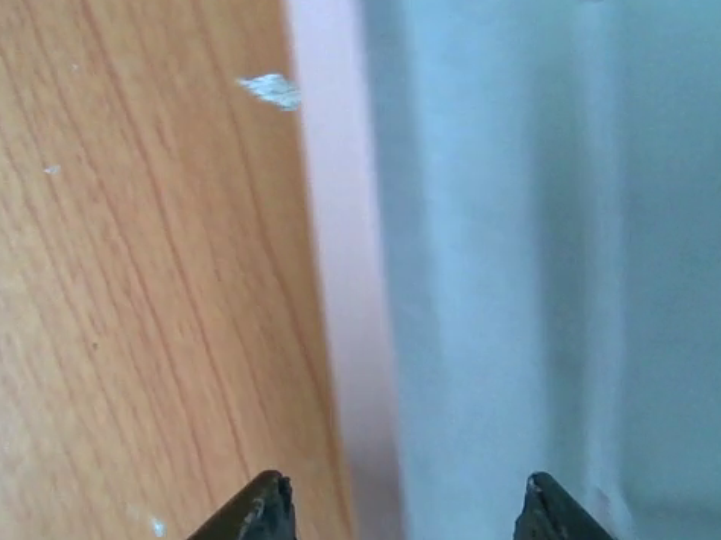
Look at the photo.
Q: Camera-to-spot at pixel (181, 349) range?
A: The depth is 125 mm.
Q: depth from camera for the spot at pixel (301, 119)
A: Looks like 123 mm.
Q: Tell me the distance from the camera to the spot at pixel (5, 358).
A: It's 115 mm away.
